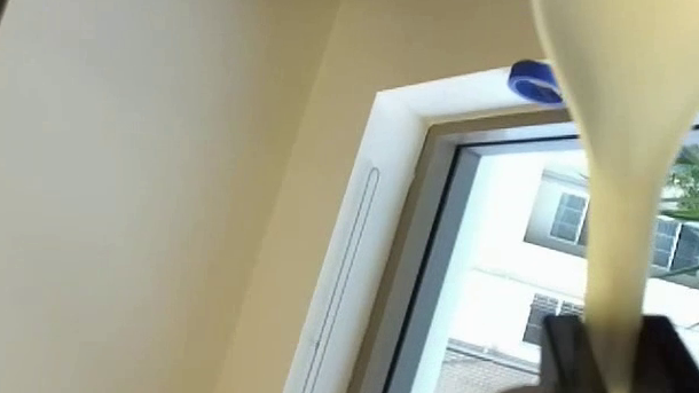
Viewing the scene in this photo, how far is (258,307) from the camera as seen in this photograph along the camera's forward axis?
168.4 cm

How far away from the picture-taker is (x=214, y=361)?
171.4 cm

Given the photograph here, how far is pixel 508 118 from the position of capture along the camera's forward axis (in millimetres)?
1443

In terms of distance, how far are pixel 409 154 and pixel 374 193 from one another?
107mm

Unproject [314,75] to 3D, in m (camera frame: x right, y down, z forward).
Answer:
(-0.069, -0.251, 1.813)

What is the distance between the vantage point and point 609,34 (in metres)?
0.150

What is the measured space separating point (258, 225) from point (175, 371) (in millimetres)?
335

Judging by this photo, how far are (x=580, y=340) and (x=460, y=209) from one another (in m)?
1.483

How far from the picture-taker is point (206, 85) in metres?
1.714

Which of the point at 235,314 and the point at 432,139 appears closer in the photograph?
the point at 432,139

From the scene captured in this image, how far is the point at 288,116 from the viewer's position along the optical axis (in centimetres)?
178.9

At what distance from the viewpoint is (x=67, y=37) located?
5.266ft

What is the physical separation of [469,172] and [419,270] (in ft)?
0.710

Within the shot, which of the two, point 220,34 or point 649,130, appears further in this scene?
point 220,34

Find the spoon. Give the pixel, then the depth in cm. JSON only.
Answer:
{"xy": [652, 14], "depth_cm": 14.7}

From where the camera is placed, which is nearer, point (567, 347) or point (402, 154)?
point (567, 347)

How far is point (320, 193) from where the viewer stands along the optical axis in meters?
1.633

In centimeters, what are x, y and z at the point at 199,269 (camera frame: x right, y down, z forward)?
(-29.2, 14.8, 170.4)
